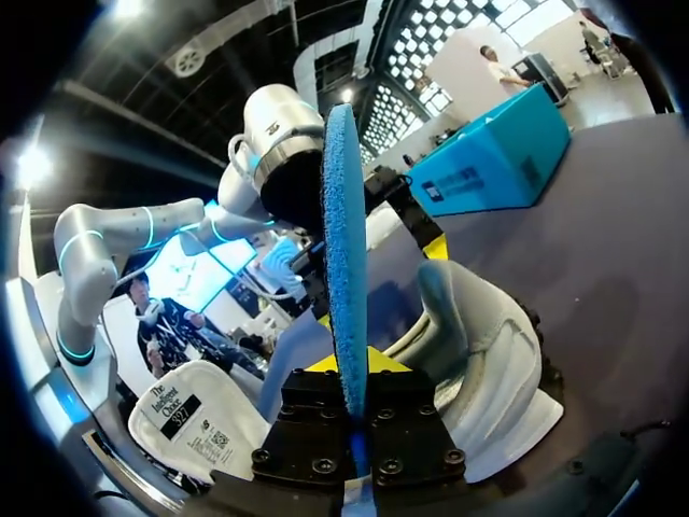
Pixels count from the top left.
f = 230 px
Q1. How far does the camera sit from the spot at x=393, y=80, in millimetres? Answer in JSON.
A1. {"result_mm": 5665}

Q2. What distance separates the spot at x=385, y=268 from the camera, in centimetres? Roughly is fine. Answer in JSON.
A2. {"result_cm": 55}

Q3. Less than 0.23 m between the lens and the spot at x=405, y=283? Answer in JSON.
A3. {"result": false}

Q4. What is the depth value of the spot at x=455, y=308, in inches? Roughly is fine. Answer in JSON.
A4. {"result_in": 3}

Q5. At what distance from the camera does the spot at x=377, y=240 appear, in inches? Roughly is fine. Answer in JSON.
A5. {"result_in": 62}

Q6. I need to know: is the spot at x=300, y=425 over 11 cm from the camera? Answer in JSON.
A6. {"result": false}

